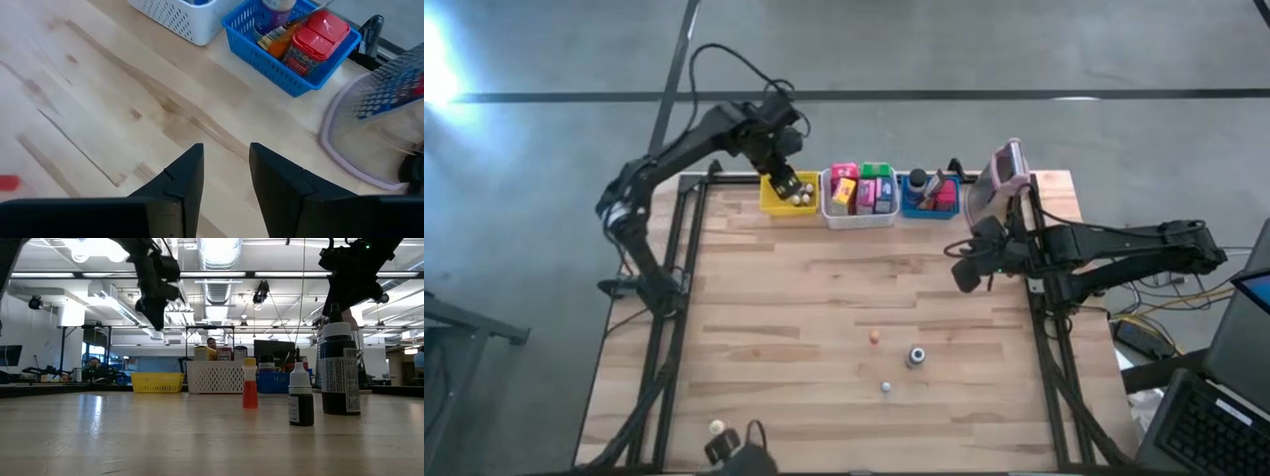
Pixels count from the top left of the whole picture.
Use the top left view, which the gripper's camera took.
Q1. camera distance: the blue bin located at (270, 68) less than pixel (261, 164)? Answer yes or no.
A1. no

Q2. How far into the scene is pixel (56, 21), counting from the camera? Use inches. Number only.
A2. 14.1

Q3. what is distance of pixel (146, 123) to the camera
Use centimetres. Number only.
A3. 29.4

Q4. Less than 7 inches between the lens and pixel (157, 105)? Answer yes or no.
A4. no

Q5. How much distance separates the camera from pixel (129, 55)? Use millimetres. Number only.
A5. 334

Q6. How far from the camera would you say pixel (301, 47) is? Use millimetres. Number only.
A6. 243

